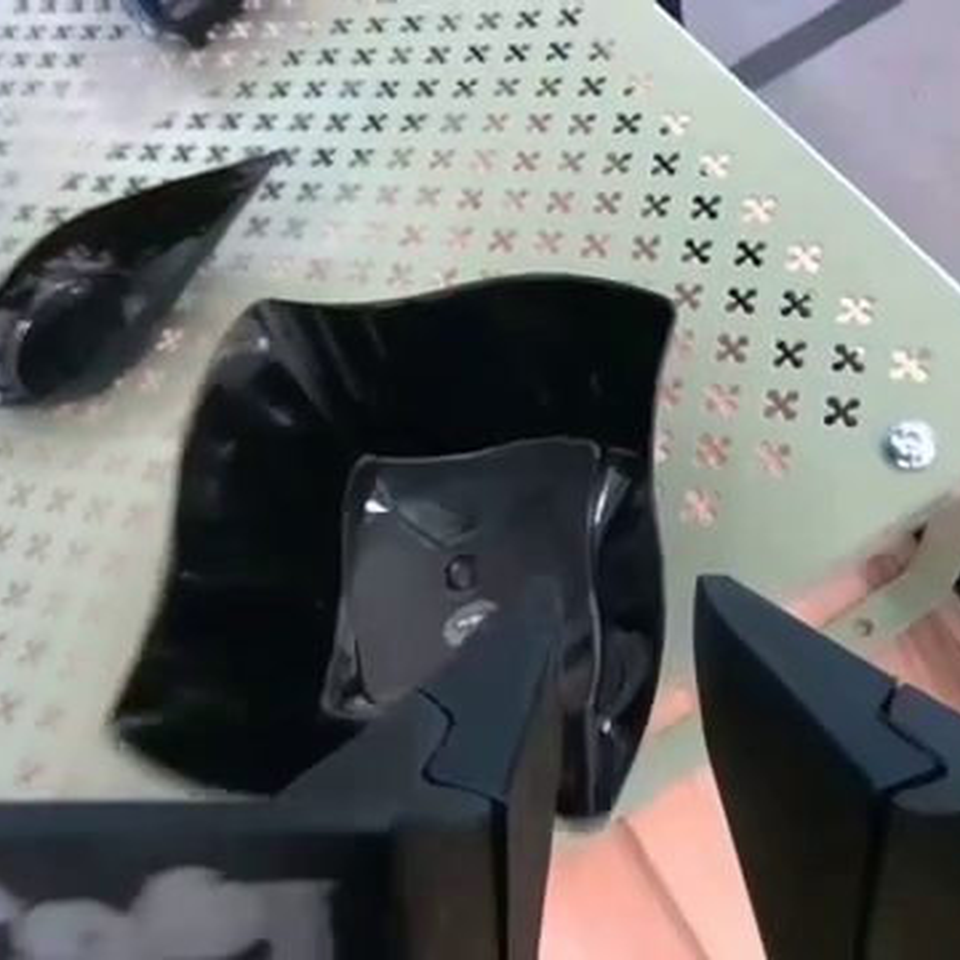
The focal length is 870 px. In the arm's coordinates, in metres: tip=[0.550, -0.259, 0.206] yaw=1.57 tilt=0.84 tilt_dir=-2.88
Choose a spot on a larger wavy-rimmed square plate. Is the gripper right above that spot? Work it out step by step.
Larger wavy-rimmed square plate: at (268, 508)
Spot straight below the gripper: (702, 695)
Gap right in the image ~ -0.075 m
Gap up in the image ~ 0.033 m
Image right, in the arm's axes = (cos(yaw), sin(yaw)) = (cos(1.57), sin(1.57)) = (0.001, 1.000)
Image up, in the arm's axes = (-sin(yaw), cos(yaw)) = (-1.000, 0.001)
Move = gap right * image right + gap up * image up = -0.075 * (0.001, 1.000) + 0.033 * (-1.000, 0.001) = (-0.033, -0.075) m
New position = tip + move = (0.550, -0.259) + (-0.033, -0.075) = (0.517, -0.334) m
Distance to move = sqrt((-0.033)**2 + (-0.075)**2) = 0.082 m
Lined up (within 0.02 m)? 0.082 >= 0.02, so no
